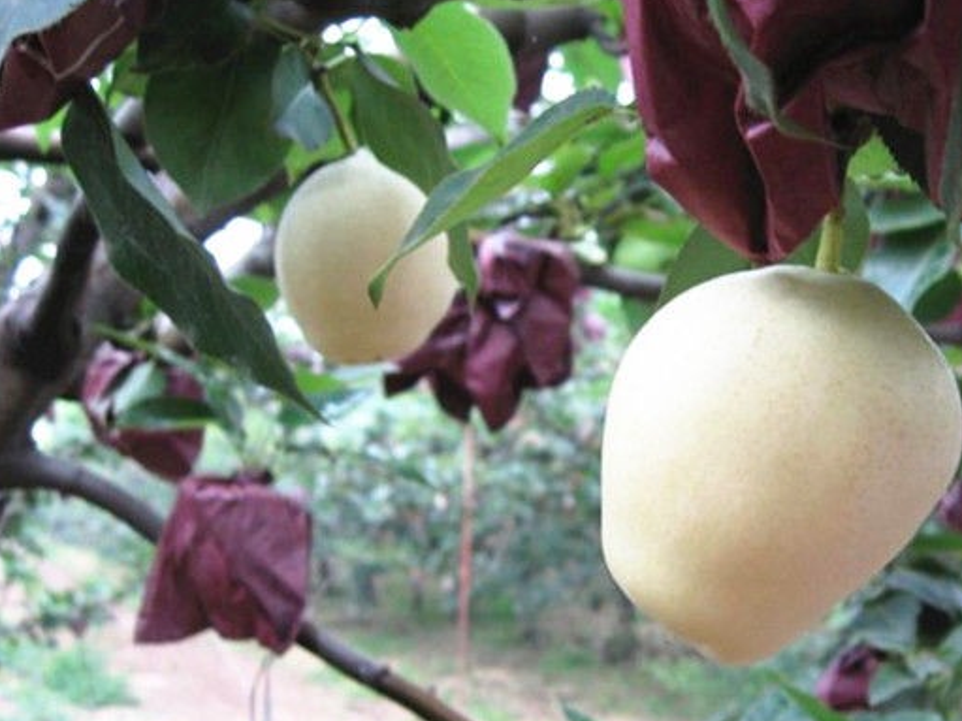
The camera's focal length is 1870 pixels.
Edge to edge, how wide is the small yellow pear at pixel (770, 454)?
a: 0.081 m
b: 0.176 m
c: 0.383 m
a

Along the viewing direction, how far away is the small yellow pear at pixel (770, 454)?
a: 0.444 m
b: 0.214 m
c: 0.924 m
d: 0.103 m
a

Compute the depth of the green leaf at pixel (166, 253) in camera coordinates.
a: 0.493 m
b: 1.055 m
a

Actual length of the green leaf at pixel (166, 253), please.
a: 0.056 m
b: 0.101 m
b

